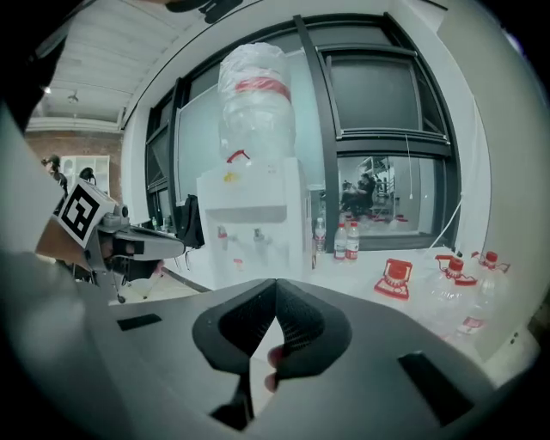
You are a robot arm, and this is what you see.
Is the surface at <303, 235> located more distant from the camera compared to the surface at <322, 128>? Nope.
Which is closer: the surface at <186, 145>, the surface at <338, 128>? The surface at <338, 128>.
Which is further off, the surface at <385, 277> or the surface at <335, 186>? The surface at <335, 186>.
Depth estimate for the surface at <334, 138>, please. 66.9 cm.
